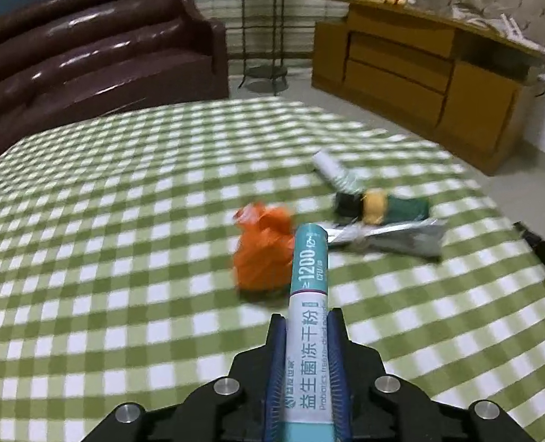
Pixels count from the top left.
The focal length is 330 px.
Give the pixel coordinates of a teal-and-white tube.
(309,327)
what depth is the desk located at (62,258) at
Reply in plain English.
0.208 meters, roughly.
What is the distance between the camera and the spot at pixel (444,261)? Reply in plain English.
About 0.193 meters from the camera.
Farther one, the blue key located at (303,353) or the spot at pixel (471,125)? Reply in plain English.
I can't spot any blue key.
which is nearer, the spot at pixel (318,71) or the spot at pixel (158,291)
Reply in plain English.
I'd say the spot at pixel (158,291).
